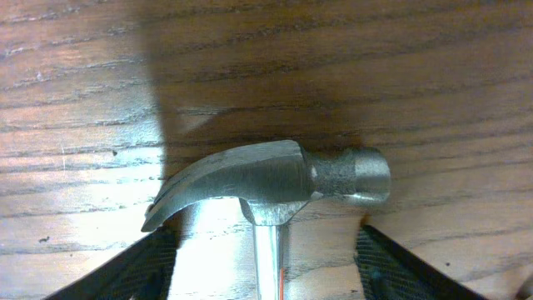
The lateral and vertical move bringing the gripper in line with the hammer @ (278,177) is zero centimetres right and four centimetres up.
